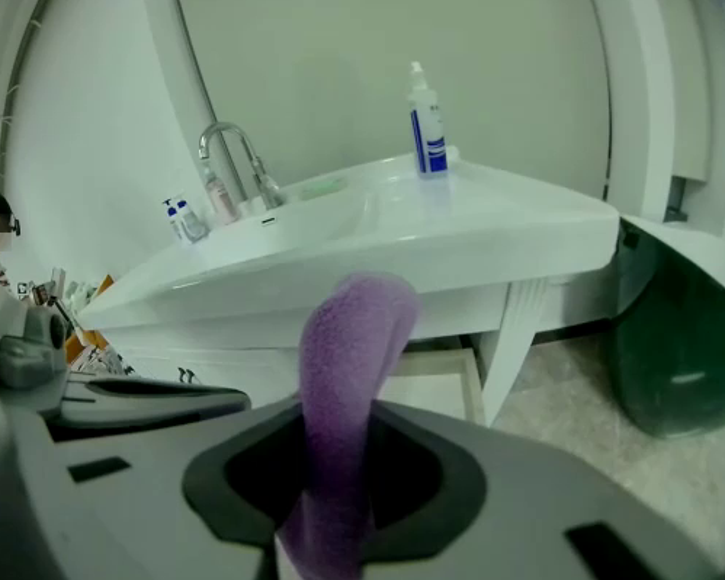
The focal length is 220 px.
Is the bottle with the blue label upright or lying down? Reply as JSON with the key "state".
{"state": "upright"}
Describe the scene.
A gripper holds a soft purple item in front of a white sink with a chrome faucet. Several bottles stand on the sink, and a mirror or smooth panel is behind it. A dark green bin-like container stands on the floor to the right.
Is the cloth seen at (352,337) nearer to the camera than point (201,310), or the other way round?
the cloth seen at (352,337)
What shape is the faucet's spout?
The spout is a curved, hook-like arch.
